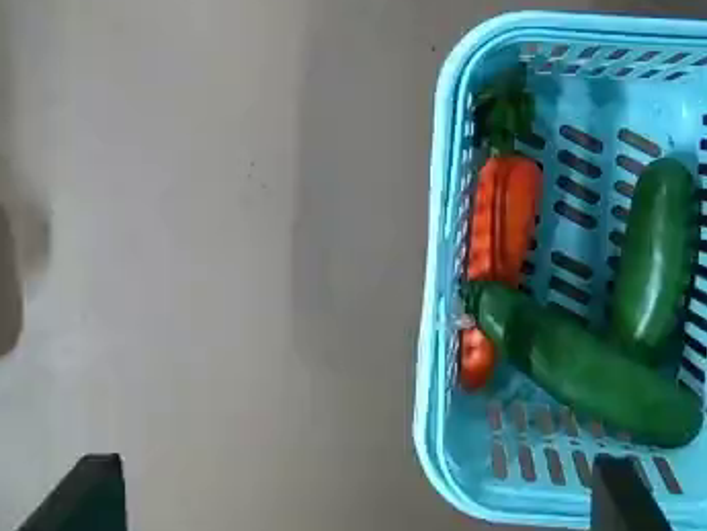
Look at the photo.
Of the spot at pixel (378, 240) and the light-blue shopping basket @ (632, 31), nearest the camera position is the light-blue shopping basket @ (632, 31).
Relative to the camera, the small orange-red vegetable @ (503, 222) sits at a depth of 52.5 cm.
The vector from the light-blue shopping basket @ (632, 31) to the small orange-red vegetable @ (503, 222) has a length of 16.7 cm.
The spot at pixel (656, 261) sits 51.7 cm from the camera.
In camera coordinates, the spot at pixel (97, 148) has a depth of 59.7 cm.
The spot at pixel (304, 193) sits 58.2 cm from the camera.
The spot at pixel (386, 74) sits 56.0 cm from the camera.
